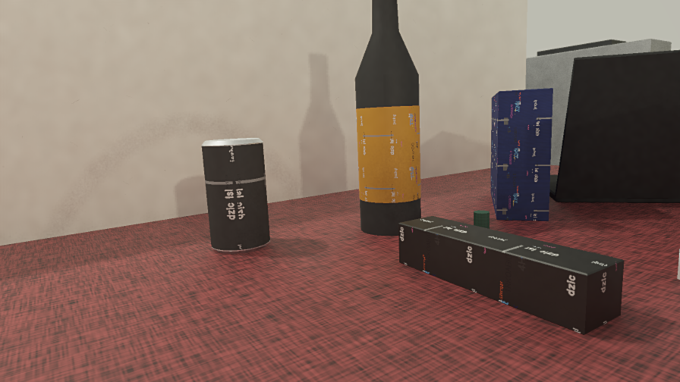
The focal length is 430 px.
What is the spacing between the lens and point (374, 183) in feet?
1.647

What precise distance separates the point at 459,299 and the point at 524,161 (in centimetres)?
27.9

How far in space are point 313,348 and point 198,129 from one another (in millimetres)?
494

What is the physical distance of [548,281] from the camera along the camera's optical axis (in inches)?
11.02

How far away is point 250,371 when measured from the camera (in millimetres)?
242

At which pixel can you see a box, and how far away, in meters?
[517,270], 0.299 meters

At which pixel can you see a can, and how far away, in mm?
(236, 195), 451 mm

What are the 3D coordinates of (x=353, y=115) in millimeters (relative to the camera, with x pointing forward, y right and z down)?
(834, 26, -147)

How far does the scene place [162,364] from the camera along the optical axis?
254 mm

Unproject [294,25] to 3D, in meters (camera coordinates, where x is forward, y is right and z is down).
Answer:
(0.743, -0.078, -0.287)

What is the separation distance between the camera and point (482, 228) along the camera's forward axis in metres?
0.371

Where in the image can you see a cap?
(481,218)

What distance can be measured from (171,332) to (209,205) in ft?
0.626

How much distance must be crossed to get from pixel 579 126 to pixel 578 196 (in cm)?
11.5

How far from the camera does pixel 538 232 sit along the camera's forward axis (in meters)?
0.494

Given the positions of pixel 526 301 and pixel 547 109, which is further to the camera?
pixel 547 109

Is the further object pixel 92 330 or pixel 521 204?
pixel 521 204

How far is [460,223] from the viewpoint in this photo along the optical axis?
392 millimetres

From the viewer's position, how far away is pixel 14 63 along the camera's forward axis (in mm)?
534

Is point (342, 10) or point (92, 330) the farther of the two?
point (342, 10)
